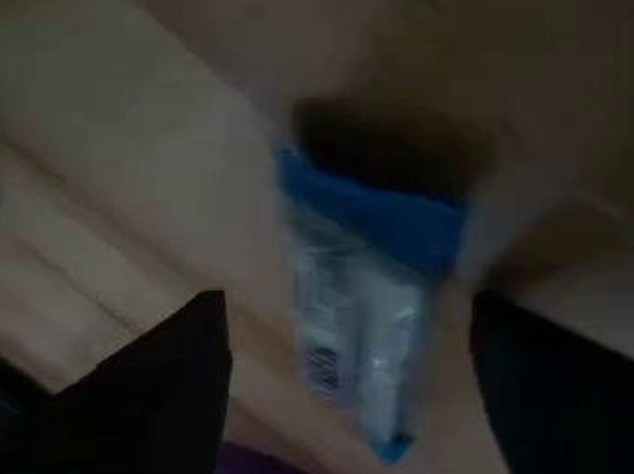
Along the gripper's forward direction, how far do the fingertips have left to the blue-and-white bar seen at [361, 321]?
7 mm
